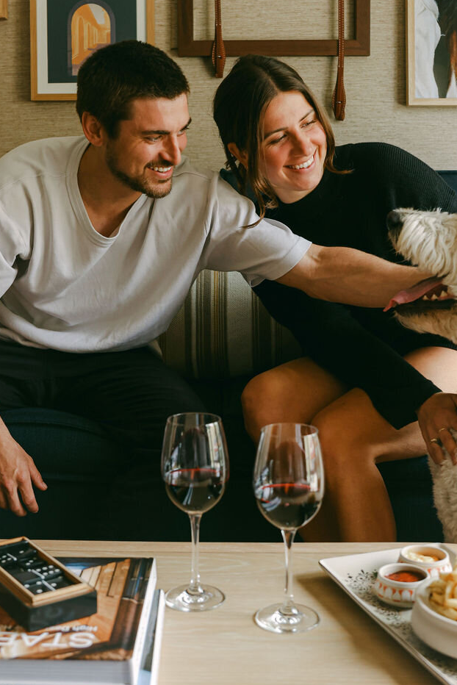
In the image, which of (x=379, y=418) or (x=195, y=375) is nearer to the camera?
(x=379, y=418)

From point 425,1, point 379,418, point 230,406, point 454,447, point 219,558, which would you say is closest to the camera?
point 219,558

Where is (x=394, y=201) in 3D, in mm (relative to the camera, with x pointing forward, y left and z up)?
(1736, -399, 339)

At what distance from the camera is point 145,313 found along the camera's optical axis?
1793mm

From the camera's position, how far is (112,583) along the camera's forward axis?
84 centimetres

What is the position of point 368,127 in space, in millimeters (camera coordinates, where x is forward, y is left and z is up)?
(2495, -487, 747)

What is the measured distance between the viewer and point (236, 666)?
31.8 inches

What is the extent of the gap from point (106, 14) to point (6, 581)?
2.16 metres

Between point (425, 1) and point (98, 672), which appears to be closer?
point (98, 672)

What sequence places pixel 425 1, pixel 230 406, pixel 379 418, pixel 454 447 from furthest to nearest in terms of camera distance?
1. pixel 425 1
2. pixel 230 406
3. pixel 379 418
4. pixel 454 447

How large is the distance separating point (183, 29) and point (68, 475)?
1551mm

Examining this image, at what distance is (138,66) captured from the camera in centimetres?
159

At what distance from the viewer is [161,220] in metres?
1.72

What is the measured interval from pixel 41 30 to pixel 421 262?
1.80 m

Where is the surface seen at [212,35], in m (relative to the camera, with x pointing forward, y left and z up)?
(2.45, 0.06, 1.06)

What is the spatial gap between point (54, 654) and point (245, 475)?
1012 millimetres

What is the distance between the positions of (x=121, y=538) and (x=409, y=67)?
1.76 meters

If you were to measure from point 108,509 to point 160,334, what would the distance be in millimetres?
521

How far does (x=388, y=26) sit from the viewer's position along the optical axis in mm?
2436

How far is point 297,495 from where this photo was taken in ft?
2.67

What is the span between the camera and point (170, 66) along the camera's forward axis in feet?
5.28

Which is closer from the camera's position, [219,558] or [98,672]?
[98,672]

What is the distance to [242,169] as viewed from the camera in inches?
71.1
